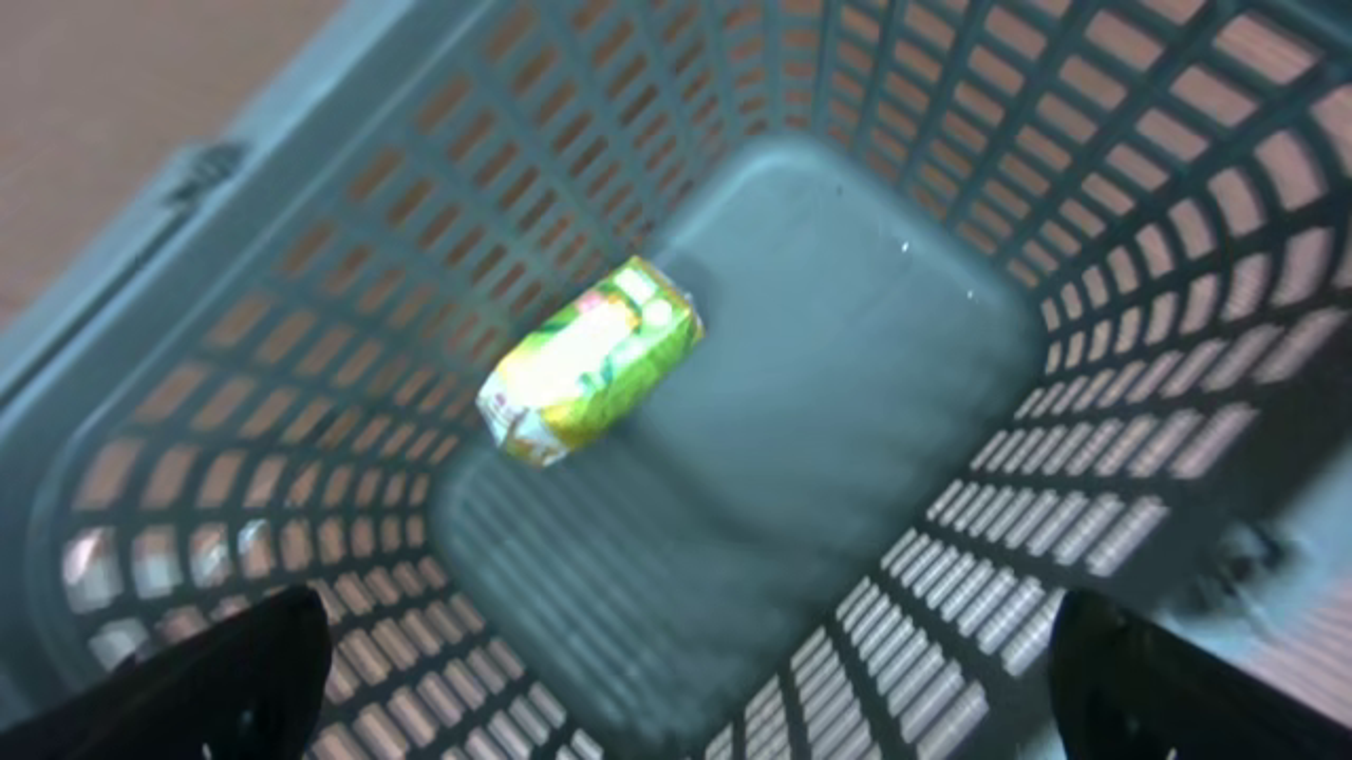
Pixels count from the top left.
<question>With the green-yellow packet as the goal, is the required motion of the grey basket @ (795, 590) to the left or to the right in the image?
a: left
b: right</question>
<answer>a: left</answer>
<question>Does the green-yellow packet exceed the width that fits between gripper fingers opened to 37 mm?
a: Yes
b: No</question>
<answer>a: Yes</answer>
